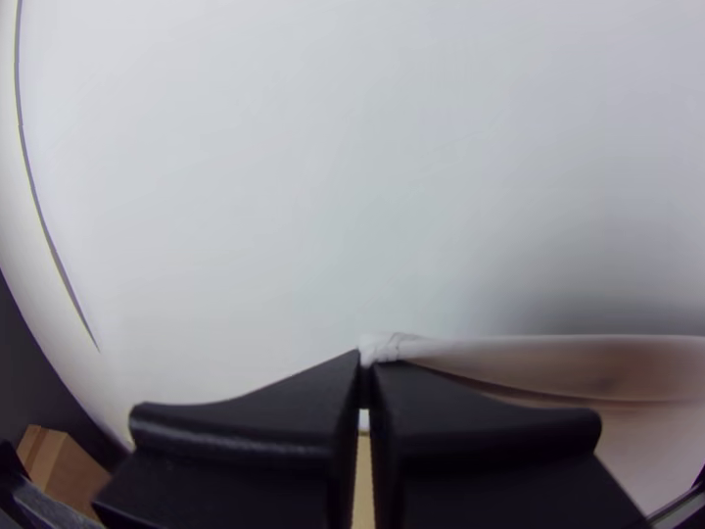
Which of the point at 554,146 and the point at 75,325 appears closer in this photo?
the point at 554,146

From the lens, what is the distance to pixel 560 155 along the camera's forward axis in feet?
0.75

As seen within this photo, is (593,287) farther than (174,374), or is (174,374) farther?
(174,374)

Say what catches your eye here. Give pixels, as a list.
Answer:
- shirt [681,367]

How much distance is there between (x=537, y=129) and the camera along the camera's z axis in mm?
225

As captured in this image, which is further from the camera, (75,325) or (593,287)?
(75,325)

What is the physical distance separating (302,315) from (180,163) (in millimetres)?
214

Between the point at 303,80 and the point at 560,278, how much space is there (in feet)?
0.96

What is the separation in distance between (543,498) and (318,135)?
28.3 cm

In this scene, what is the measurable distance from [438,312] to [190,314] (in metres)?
0.32

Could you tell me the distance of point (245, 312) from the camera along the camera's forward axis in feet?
1.27

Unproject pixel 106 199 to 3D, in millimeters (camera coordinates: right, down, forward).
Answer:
(-338, -90, 368)

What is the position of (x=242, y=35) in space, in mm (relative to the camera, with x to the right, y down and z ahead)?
(-100, -205, 241)

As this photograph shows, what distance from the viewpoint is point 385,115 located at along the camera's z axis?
251 mm

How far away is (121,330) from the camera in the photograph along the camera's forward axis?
0.50 m

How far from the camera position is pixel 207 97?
10.84 inches

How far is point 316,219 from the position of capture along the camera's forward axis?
12.18 inches

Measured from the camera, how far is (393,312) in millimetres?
338
